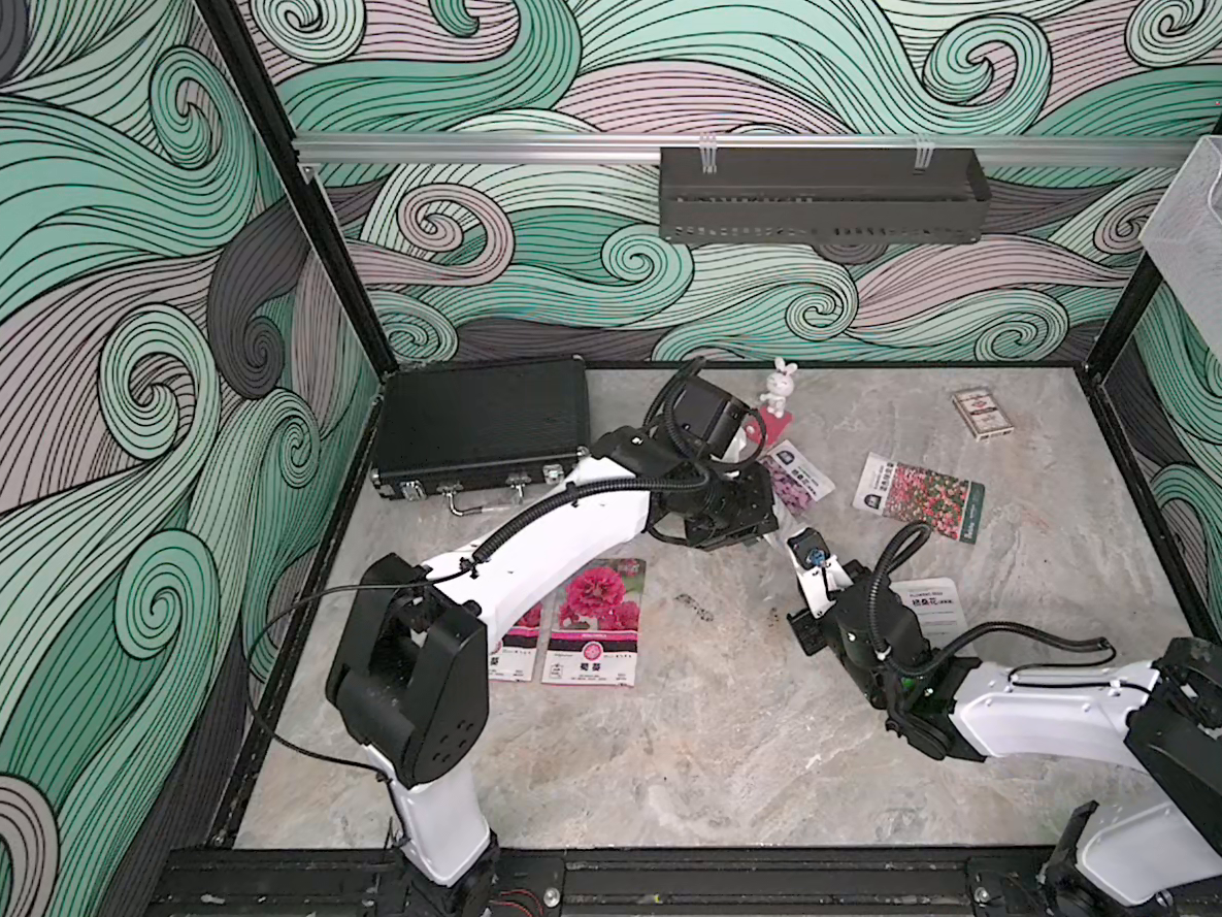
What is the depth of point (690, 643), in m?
0.93
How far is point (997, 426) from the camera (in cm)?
114.1
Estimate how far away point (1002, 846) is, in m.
0.78
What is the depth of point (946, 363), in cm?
126.5
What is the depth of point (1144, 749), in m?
0.46
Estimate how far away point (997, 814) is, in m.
0.81
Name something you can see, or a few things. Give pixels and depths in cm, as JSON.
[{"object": "small seed packet", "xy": [984, 417], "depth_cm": 114.5}]
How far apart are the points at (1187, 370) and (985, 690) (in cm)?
69.8
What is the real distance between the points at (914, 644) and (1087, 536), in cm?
50.4
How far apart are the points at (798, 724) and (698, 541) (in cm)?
26.4
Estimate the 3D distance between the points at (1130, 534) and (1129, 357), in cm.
32.4
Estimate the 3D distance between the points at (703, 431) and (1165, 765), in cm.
40.7
